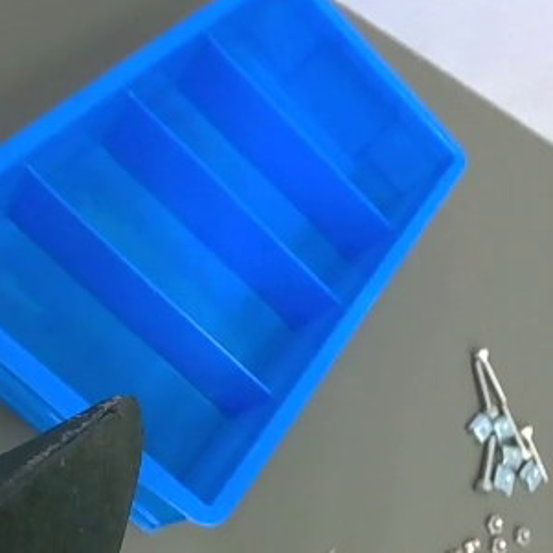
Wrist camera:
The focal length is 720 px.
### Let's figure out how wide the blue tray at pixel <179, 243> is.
19.9 centimeters.

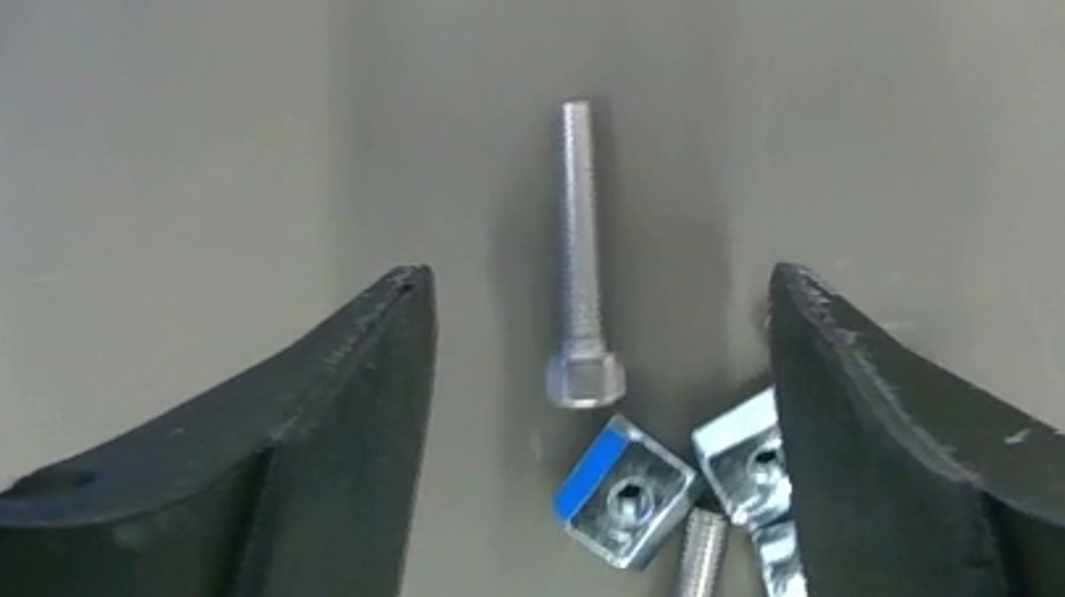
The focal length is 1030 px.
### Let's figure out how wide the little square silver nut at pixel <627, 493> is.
2.0 centimeters.

